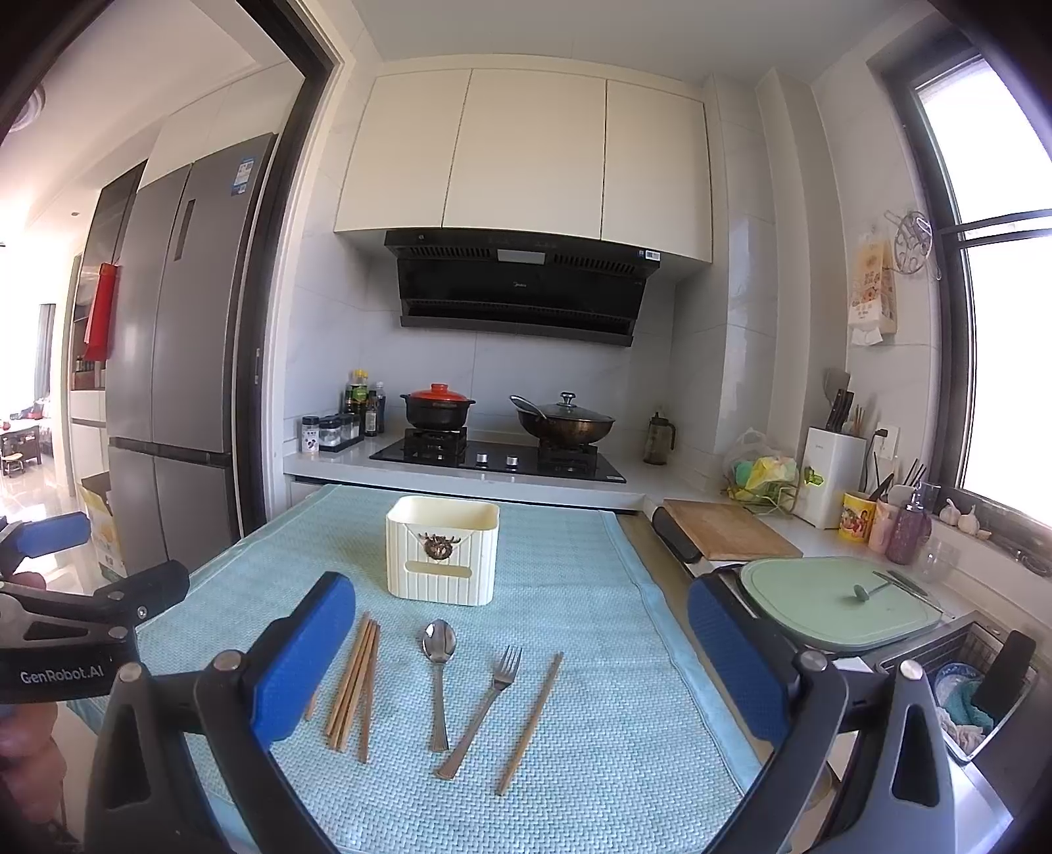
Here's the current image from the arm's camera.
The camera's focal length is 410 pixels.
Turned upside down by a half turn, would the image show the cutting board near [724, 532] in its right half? no
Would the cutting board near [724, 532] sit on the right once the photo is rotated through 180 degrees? no
